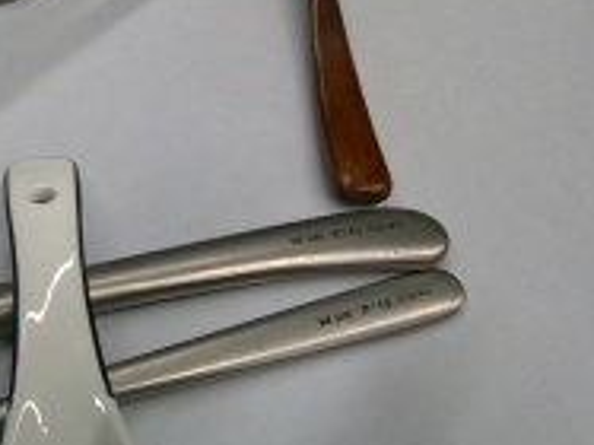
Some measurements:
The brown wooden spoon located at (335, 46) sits 209 mm from the camera.
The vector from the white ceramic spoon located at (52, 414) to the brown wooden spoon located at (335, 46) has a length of 135 mm.
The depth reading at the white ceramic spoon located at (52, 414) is 122 mm.
